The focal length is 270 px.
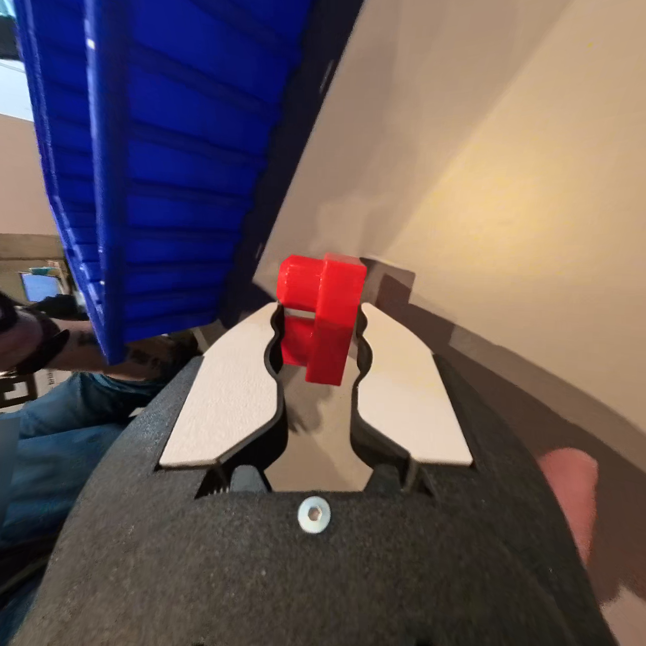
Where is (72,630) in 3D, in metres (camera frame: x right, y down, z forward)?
(-0.035, 0.043, 0.038)

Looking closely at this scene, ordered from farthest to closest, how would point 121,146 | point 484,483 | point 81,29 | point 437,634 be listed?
1. point 81,29
2. point 121,146
3. point 484,483
4. point 437,634

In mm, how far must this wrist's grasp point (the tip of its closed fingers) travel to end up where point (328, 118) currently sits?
114

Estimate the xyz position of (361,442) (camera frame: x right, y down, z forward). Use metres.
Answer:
(0.010, 0.032, 0.073)

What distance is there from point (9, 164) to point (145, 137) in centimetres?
669.3

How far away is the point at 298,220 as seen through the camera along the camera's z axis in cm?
19.2

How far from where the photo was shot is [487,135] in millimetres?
109

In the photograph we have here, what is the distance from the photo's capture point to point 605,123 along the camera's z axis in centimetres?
8.8

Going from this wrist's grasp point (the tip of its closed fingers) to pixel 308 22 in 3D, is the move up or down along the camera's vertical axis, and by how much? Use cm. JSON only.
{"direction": "up", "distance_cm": 16.5}

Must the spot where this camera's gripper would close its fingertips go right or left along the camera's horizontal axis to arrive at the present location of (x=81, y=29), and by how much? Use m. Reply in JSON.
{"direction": "left", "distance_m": 0.227}

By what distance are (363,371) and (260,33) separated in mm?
184

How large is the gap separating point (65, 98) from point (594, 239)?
0.460m

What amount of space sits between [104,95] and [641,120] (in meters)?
0.202

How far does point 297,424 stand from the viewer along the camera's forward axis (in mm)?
238

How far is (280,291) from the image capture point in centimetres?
13.0

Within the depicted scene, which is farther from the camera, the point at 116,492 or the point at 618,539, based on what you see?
the point at 618,539

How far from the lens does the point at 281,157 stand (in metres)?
0.192

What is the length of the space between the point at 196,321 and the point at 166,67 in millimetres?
215

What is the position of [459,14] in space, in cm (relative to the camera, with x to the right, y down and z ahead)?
(5.5, -12.3, 10.8)

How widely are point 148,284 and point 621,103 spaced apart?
27.5 cm

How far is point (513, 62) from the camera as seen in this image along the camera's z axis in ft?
0.328

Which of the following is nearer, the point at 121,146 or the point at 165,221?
the point at 121,146

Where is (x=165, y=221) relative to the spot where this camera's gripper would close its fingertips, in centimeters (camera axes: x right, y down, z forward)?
(-10.9, -6.3, 4.6)

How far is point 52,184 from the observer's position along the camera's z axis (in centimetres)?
33.5

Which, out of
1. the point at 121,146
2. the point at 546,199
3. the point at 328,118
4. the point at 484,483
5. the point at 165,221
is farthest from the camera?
the point at 165,221

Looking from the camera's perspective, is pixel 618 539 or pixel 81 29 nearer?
pixel 618 539

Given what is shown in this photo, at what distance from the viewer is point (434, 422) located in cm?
7.1
